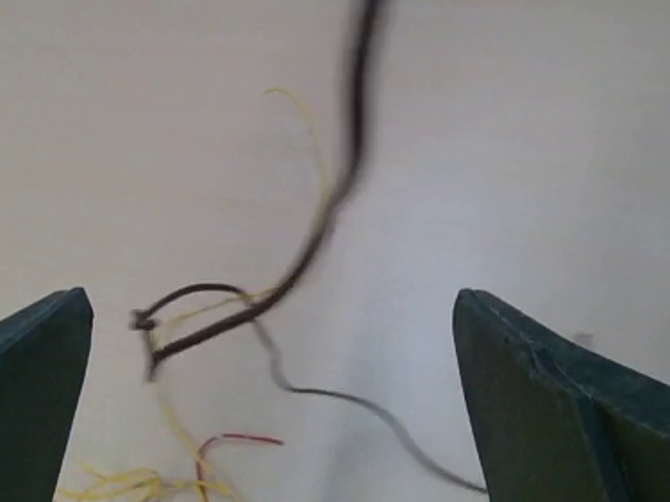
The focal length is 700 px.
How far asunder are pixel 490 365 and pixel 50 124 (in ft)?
1.232

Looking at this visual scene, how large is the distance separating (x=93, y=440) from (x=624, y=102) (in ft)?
1.035

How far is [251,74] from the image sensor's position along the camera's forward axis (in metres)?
0.413

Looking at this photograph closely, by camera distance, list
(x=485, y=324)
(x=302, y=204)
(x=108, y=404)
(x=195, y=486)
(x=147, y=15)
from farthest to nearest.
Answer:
(x=147, y=15) → (x=302, y=204) → (x=108, y=404) → (x=195, y=486) → (x=485, y=324)

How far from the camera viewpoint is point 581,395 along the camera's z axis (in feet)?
0.292

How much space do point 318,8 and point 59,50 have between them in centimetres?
17.5

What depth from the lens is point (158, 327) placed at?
35.5 cm

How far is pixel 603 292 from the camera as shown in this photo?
1.067 feet

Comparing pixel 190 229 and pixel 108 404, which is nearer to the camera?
pixel 108 404

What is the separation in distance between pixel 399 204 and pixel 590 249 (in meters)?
0.094

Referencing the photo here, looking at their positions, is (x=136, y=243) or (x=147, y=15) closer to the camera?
(x=136, y=243)

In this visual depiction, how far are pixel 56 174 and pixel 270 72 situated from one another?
142 millimetres

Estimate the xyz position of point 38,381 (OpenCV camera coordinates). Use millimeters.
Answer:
(-52, 23, 120)

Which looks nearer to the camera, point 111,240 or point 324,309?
point 324,309

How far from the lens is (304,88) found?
1.320 feet

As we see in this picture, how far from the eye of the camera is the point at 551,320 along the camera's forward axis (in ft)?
1.062

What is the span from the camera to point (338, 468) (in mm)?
312

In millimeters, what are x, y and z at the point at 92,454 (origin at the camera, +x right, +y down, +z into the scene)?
(-117, 98, 332)

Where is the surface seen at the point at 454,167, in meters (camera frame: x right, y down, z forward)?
(0.062, -0.044, 0.365)

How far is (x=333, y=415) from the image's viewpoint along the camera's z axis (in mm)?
322

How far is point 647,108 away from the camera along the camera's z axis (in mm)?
360

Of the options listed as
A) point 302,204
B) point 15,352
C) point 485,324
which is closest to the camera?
point 15,352

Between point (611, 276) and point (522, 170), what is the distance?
0.068 metres
